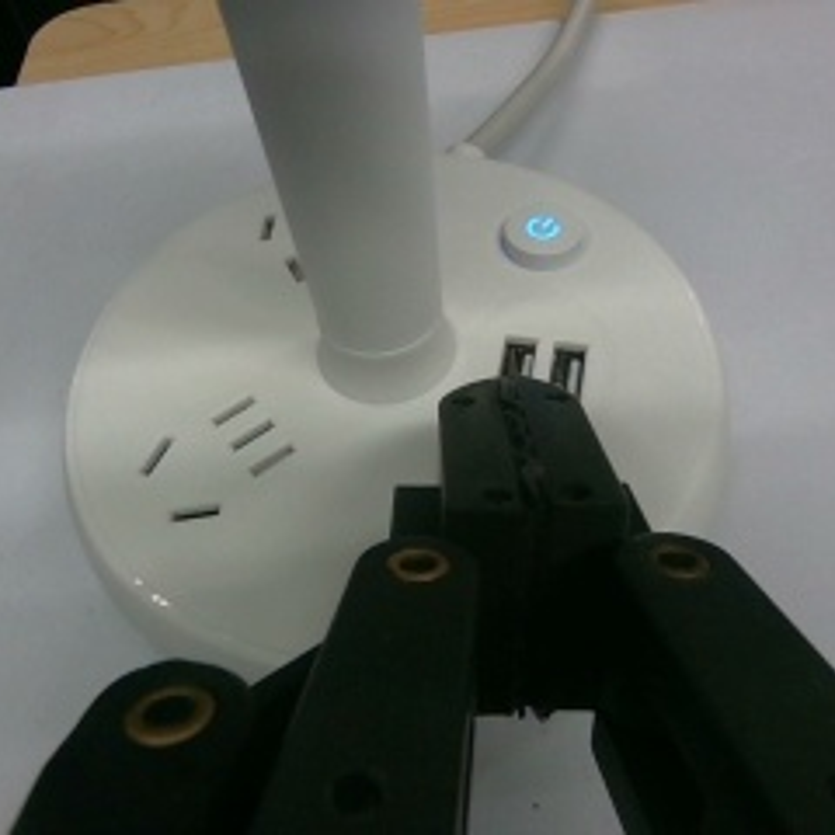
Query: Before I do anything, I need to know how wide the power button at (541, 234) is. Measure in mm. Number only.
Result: 15
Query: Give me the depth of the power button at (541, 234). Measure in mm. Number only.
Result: 146
